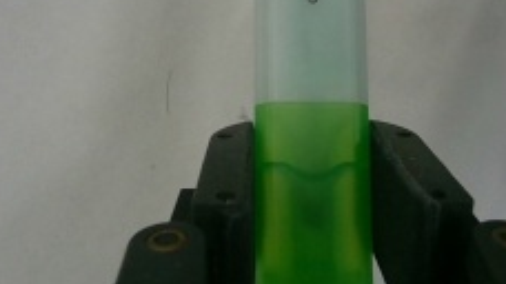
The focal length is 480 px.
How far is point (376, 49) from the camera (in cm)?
17.8
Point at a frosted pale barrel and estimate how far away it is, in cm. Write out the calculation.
Position in the image: (311, 29)
Endpoints: (255, 82), (366, 81)
Apparent size = sqrt((366 - 255)**2 + (82 - 81)**2) = 111 px
True size ~ 2.1 cm
Distance = focal length * true size / apparent size = 480 * 2.1 / 111 = 9.1 cm
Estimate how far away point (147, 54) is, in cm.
16.6
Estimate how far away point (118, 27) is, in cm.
16.6
